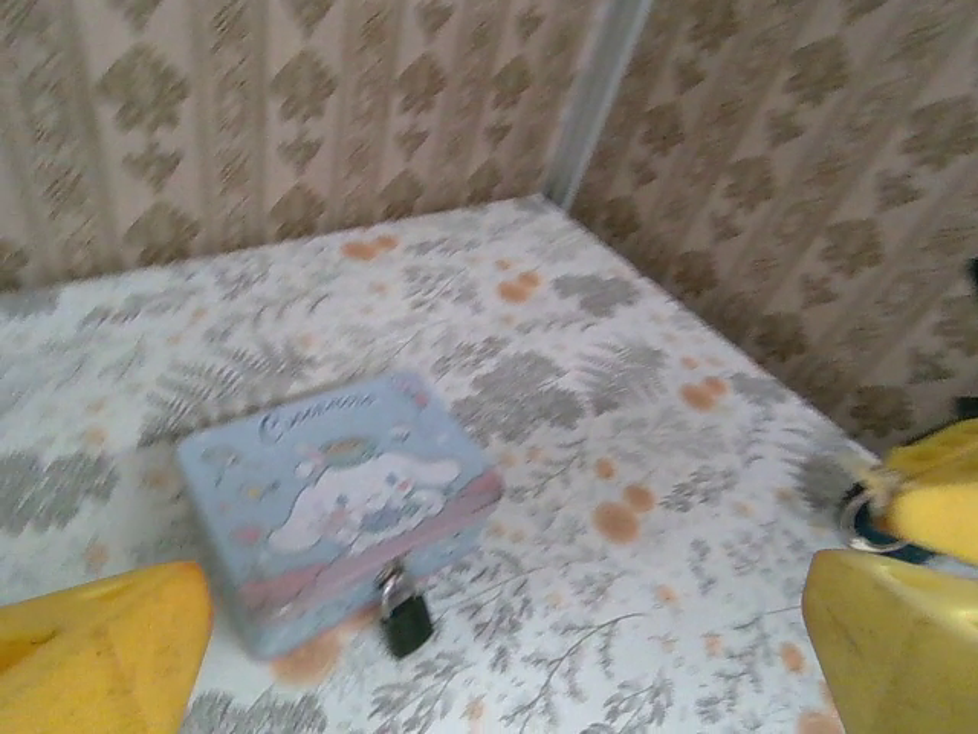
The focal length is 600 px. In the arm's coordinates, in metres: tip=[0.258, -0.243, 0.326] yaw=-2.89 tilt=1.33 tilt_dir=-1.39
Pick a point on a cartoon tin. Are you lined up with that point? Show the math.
Cartoon tin: pixel (336, 490)
Going straight down, the gripper lands: below the image
Gap right in the image: about -0.042 m
Gap up in the image: about 0.181 m
Image right, in the arm's axes = (cos(yaw), sin(yaw)) = (cos(-2.89), sin(-2.89)) = (-0.969, -0.249)
Image up, in the arm's axes = (-sin(yaw), cos(yaw)) = (0.249, -0.969)
Move = gap right * image right + gap up * image up = -0.042 * (-0.969, -0.249) + 0.181 * (0.249, -0.969) = (0.086, -0.165) m
New position = tip + move = (0.258, -0.243) + (0.086, -0.165) = (0.344, -0.408) m
Distance to move = sqrt(0.086^2 + (-0.165)^2) = 0.186 m
Lined up (within 0.02 m)? 0.186 >= 0.02, so no
